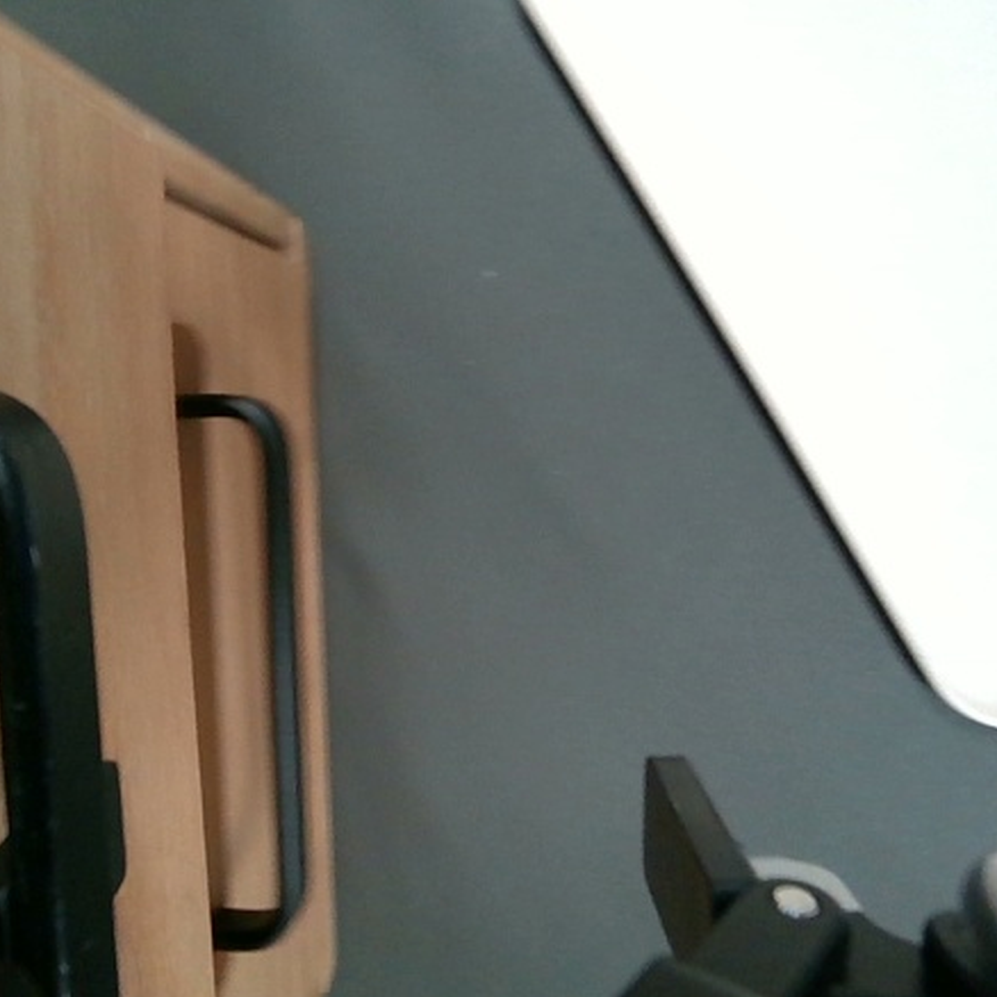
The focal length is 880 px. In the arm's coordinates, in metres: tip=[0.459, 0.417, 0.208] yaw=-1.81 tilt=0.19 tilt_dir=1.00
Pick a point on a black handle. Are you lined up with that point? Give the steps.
Black handle: at (3, 447)
Spot straight below the gripper: (508, 561)
Offset right in the image ~ -0.034 m
Offset up in the image ~ 0.060 m
Image right, in the arm's axes = (cos(yaw), sin(yaw)) = (cos(-1.81), sin(-1.81)) = (-0.237, -0.972)
Image up, in the arm's axes = (-sin(yaw), cos(yaw)) = (0.972, -0.237)
Move = offset right * image right + offset up * image up = -0.034 * (-0.237, -0.972) + 0.060 * (0.972, -0.237) = (0.066, 0.019) m
Target = tip + move = (0.459, 0.417) + (0.066, 0.019) = (0.525, 0.436) m
Length of the move = sqrt(0.066**2 + 0.019**2) = 0.069 m
Lined up (within 0.02 m)? 0.069 >= 0.02, so no
